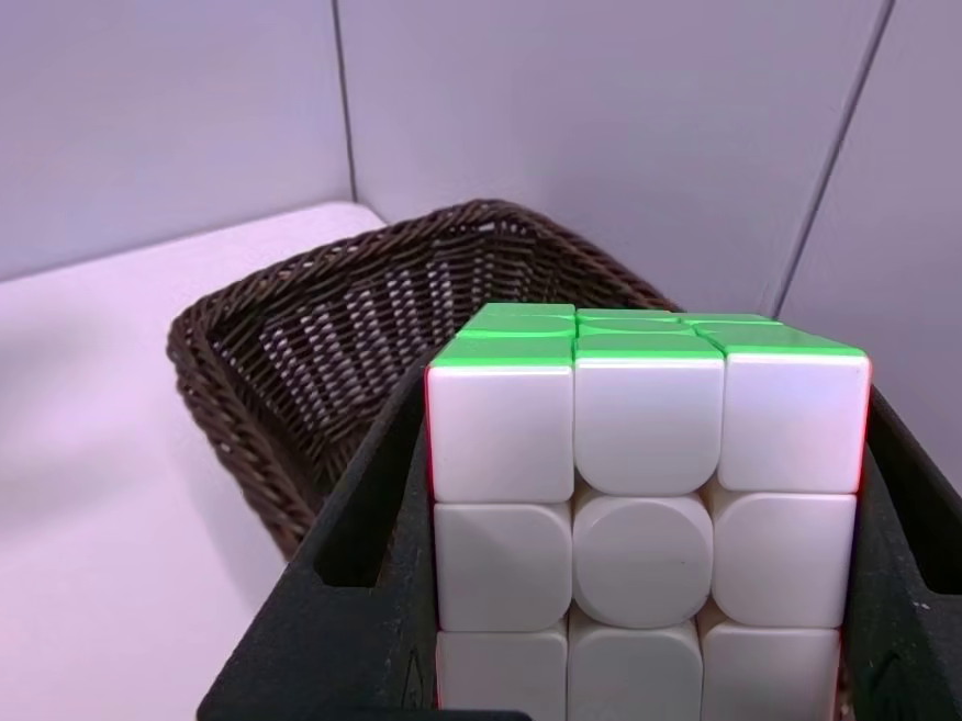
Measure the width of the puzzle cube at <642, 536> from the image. About 20 millimeters.
